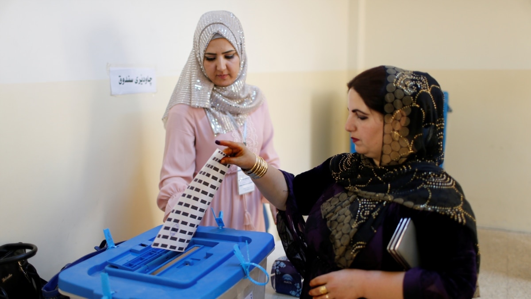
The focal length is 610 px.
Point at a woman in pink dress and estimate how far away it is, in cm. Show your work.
Location: (214, 119)
Opposite edges: (214, 12), (215, 224)
Apparent size = √((215 − 214)² + (224 − 12)²) = 212 px
True size ≈ 85.9 cm
Depth = focal length × true size ÷ apparent size = 610 × 85.9 ÷ 212 = 247.2 cm
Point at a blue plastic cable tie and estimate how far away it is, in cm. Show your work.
Location: (248, 265)
Opposite edges: (234, 244), (264, 285)
Apparent size = √((264 − 234)² + (285 − 244)²) = 51 px
True size ≈ 14.1 cm
Depth = focal length × true size ÷ apparent size = 610 × 14.1 ÷ 51 = 168.6 cm
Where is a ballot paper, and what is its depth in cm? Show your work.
Location: (191, 206)
Opposite edges: (165, 248), (223, 153)
Apparent size = √((223 − 165)² + (248 − 153)²) = 111 px
True size ≈ 33.4 cm
Depth = focal length × true size ÷ apparent size = 610 × 33.4 ÷ 111 = 183.5 cm
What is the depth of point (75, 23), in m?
2.338
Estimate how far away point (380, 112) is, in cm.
171.2
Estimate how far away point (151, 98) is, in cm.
280.9
